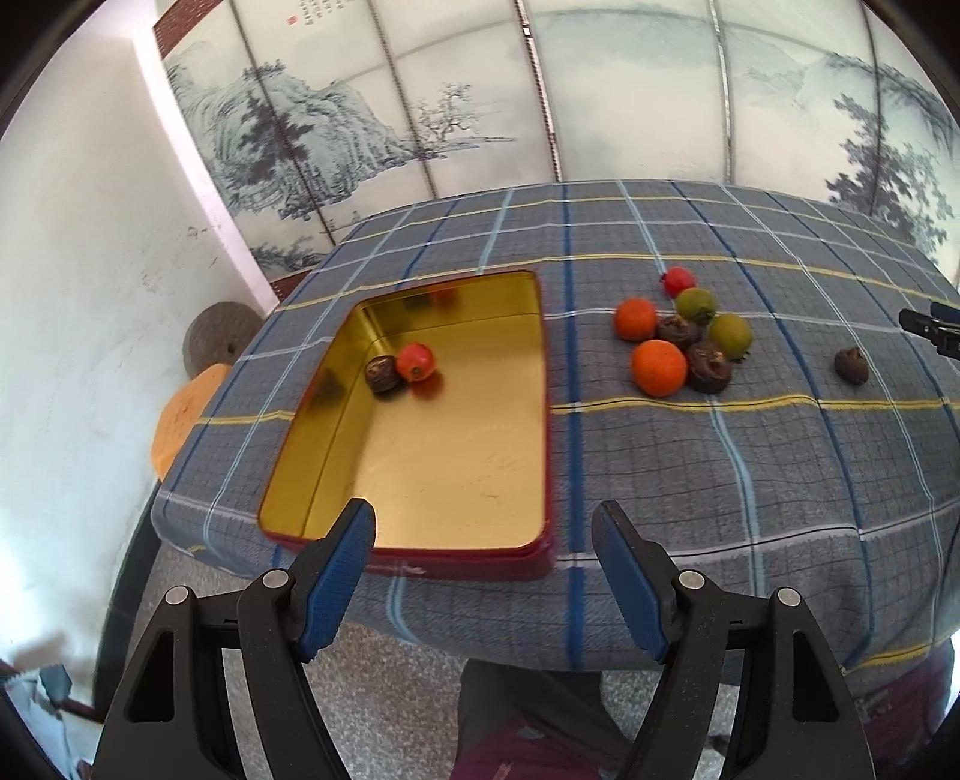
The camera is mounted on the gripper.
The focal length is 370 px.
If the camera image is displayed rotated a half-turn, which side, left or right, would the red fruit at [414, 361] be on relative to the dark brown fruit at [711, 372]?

right

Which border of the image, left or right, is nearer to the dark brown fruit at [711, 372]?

right

